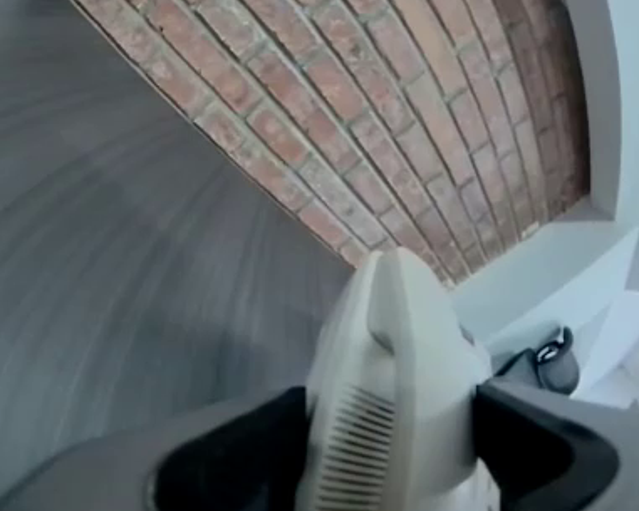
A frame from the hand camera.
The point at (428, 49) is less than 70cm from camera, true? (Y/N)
Y
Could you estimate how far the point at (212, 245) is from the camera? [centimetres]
28.6cm
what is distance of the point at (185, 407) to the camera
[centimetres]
15.9cm
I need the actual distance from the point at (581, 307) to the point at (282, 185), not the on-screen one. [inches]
37.0in
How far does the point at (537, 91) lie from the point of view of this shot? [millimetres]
356mm
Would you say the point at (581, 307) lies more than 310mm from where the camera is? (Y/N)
Y
